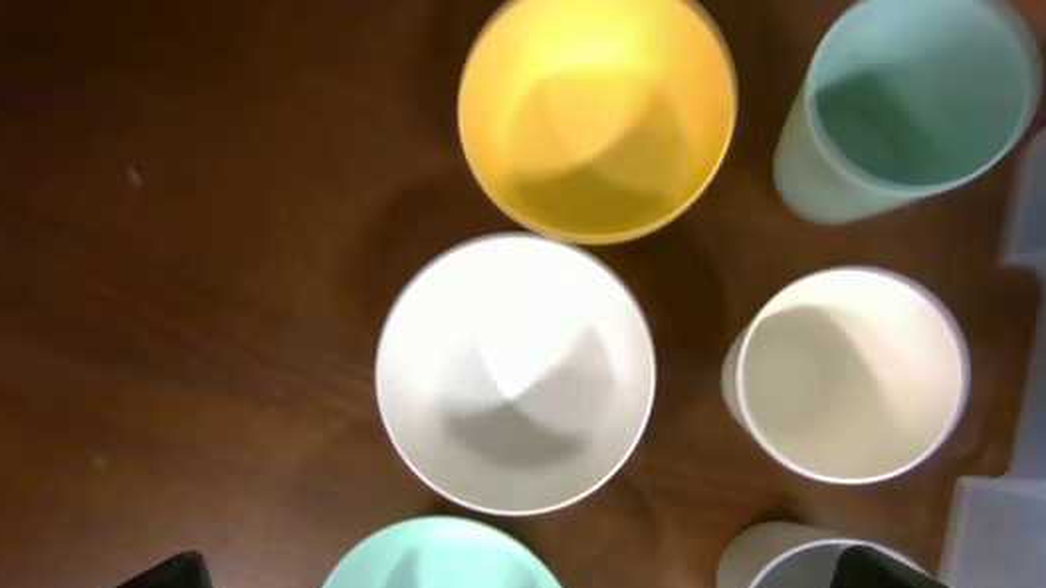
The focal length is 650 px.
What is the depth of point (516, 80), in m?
0.310
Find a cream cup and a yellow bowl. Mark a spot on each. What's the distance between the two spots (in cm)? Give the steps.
Cream cup: at (850, 373), depth ≈ 28.0 cm
Yellow bowl: at (593, 111), depth ≈ 32.1 cm
Gap across the image ≈ 16.9 cm
Depth gap = 32.1 - 28.0 = 4.1 cm
Straight-line distance = sqrt(gap across the image^2 + depth gap^2) = sqrt(16.9^2 + 4.1^2) = 17.4 cm
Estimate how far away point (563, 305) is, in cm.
30.6
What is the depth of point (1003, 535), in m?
0.294
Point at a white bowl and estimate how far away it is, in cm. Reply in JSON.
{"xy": [514, 373], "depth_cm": 32.0}
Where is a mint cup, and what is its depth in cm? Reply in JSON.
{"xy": [910, 99], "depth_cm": 27.2}
